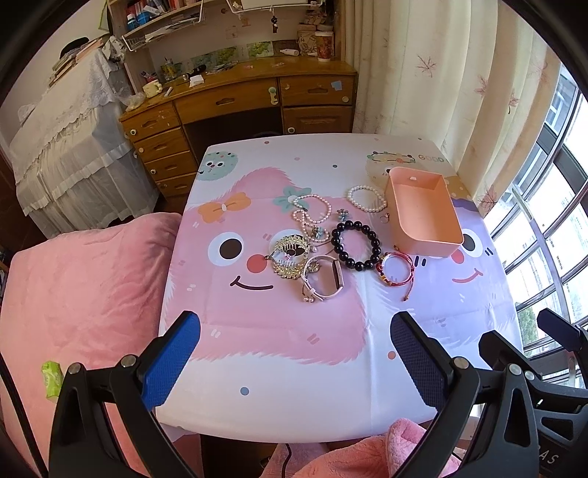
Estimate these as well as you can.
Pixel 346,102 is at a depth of 0.87 m.
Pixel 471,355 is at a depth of 0.25 m.
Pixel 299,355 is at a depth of 0.29 m.
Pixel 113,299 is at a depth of 0.48 m.
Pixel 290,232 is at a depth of 0.39 m.
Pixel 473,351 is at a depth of 0.25 m.
